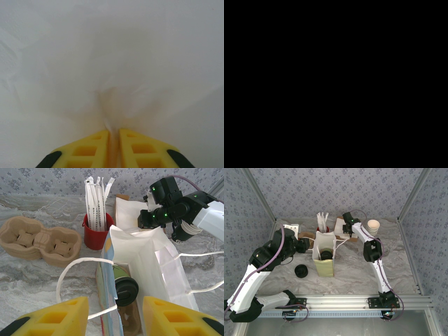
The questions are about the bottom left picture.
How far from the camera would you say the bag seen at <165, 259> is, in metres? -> 0.280 metres
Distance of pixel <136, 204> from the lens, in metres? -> 0.634 metres
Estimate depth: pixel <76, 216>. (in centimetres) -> 58.3 centimetres
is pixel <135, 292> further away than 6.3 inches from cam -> Yes
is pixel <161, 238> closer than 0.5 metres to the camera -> Yes
